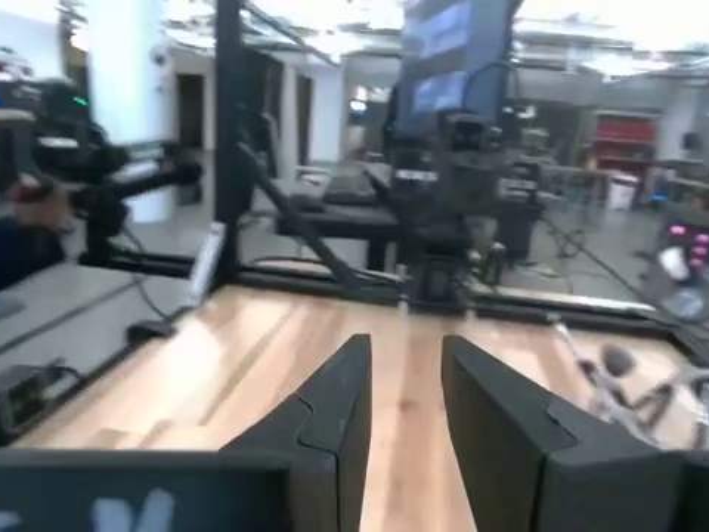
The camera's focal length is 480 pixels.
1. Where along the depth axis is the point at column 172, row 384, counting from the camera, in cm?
50.5 centimeters.
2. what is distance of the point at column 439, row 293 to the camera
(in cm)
Its depth is about 76.8 centimeters.
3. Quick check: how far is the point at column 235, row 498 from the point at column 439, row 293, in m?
0.748 meters or so.
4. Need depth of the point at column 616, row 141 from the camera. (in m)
The camera is 4.218 meters from the point at column 616, row 141.
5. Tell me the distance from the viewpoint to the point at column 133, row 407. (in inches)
Maybe 18.3 inches.
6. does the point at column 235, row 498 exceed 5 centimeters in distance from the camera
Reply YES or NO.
NO.
